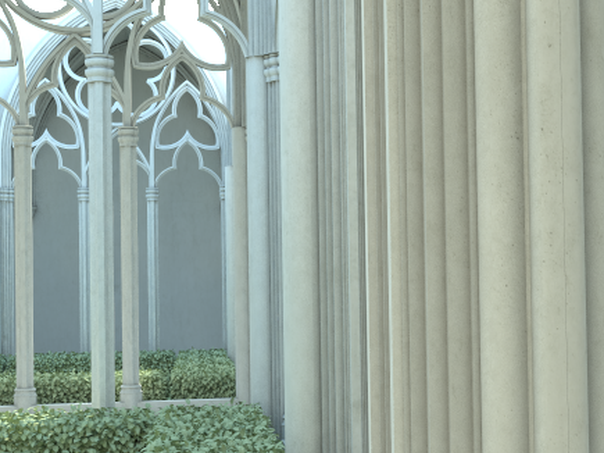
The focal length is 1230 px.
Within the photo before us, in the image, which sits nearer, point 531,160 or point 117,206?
point 531,160

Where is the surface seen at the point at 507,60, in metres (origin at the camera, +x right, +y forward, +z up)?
(0.48, 2.84, 0.39)

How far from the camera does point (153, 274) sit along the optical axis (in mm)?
24285

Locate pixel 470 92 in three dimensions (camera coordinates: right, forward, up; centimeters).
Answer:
(40, 290, 32)

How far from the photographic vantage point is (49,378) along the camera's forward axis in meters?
16.2

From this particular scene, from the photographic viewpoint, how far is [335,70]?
668cm

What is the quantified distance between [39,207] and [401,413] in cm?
2613

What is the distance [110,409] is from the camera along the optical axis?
443 inches

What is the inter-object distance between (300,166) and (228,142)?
17.3m

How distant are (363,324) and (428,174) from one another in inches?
145

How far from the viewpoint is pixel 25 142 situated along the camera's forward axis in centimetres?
1585

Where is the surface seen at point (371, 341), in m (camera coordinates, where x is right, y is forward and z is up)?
(0.19, 3.40, -0.32)

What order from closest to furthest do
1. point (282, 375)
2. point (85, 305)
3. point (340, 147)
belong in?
point (340, 147) → point (282, 375) → point (85, 305)

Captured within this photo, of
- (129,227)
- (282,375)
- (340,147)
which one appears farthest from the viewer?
(129,227)

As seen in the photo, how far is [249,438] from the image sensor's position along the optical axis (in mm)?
8225

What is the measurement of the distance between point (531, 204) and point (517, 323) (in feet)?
0.90

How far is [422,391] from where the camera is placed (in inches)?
116

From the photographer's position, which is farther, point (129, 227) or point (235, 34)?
point (129, 227)

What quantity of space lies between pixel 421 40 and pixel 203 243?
84.6ft

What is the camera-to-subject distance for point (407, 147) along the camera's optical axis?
118 inches

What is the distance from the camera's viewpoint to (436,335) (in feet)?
9.59

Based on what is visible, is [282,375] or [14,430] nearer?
[14,430]

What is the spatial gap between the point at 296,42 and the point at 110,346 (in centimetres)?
521
